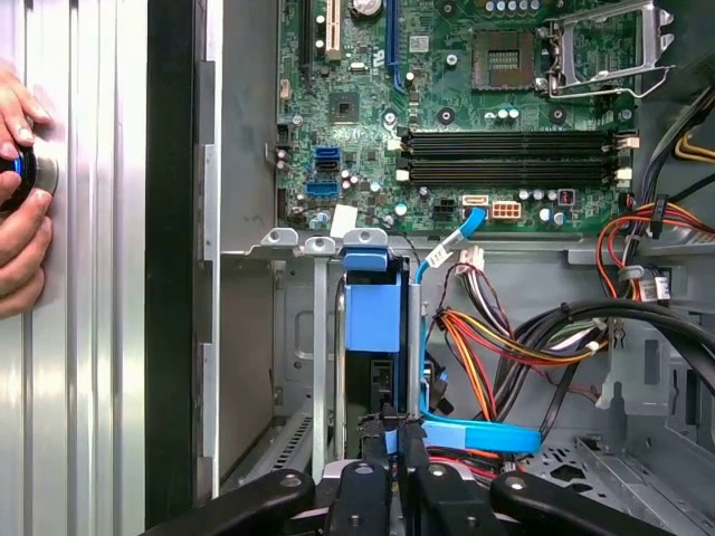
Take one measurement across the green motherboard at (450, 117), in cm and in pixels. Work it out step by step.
True size ≈ 24.4 cm
Edge pixels: (278, 117), (634, 117)
Size in pixels = 634 − 278 = 356 px
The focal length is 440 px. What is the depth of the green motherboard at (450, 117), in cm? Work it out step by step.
Depth = focal length × true size ÷ size in pixels = 440 × 24.4 ÷ 356 = 30.2 cm
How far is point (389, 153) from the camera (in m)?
0.31
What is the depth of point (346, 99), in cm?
31.4
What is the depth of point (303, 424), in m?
0.30
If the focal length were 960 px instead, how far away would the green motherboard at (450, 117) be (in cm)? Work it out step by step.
Depth = focal length × true size ÷ size in pixels = 960 × 24.4 ÷ 356 = 65.8 cm
